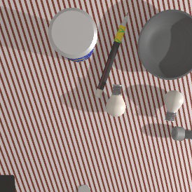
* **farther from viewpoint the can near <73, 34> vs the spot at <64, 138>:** spot at <64, 138>
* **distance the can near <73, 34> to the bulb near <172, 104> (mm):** 209
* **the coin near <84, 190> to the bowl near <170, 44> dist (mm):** 303
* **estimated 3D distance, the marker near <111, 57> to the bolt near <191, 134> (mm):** 194
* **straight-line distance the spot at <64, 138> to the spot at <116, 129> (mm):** 96
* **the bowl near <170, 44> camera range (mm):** 371
